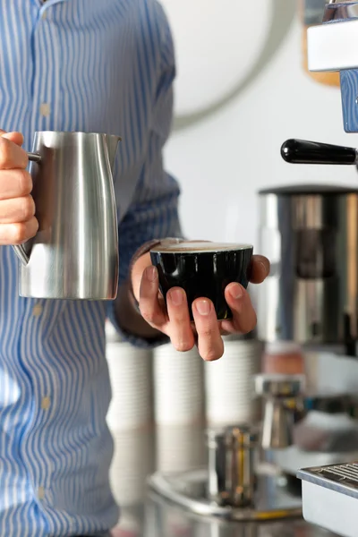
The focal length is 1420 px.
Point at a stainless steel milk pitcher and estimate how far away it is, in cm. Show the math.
Pixel: (72, 219)
Edge pixels: (67, 298), (76, 133)
Apparent size = sqrt((76 - 67)^2 + (298 - 133)^2) = 165 px
Physical size: about 14.1 cm
Depth = focal length * physical size / apparent size = 1420 * 14.1 / 165 = 121.3 cm
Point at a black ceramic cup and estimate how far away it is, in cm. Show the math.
Pixel: (202, 270)
Edge pixels: (152, 263), (249, 276)
Apparent size = sqrt((249 - 152)^2 + (276 - 263)^2) = 98 px
Physical size: about 8.4 cm
Depth = focal length * physical size / apparent size = 1420 * 8.4 / 98 = 121.7 cm
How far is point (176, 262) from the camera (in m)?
1.224
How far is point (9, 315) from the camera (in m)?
1.405
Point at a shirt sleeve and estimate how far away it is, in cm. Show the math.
Pixel: (153, 185)
Edge pixels: (129, 341), (161, 8)
Apparent size = sqrt((161 - 129)^2 + (341 - 8)^2) = 335 px
Physical size: about 36.7 cm
Depth = focal length * physical size / apparent size = 1420 * 36.7 / 335 = 155.6 cm
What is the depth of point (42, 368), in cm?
142.6
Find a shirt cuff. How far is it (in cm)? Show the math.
Pixel: (132, 336)
Edge pixels: (107, 318), (159, 345)
Apparent size = sqrt((159 - 107)^2 + (345 - 318)^2) = 59 px
Physical size: about 6.4 cm
Depth = focal length * physical size / apparent size = 1420 * 6.4 / 59 = 154.0 cm
